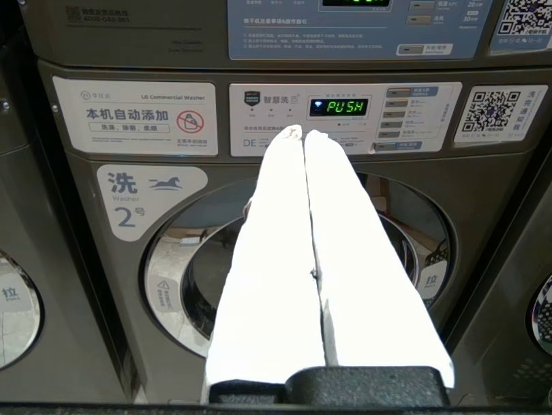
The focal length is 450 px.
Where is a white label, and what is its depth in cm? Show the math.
Location: (129, 117)
Opposite edges: (62, 114), (216, 120)
Span in pixels = sqrt((216 - 62)^2 + (120 - 114)^2) = 154 px
Actual span ≈ 18.7 cm
Distance = focal length * actual span / span in pixels = 450 * 18.7 / 154 = 54.6 cm
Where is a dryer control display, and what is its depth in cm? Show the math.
Location: (314, 9)
Opposite edges: (228, 9), (488, 12)
Span in pixels = sqrt((488 - 228)^2 + (12 - 9)^2) = 260 px
Actual span ≈ 27.9 cm
Distance = focal length * actual span / span in pixels = 450 * 27.9 / 260 = 48.3 cm
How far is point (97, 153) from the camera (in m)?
0.58
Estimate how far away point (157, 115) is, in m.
0.54
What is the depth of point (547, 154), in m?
0.67
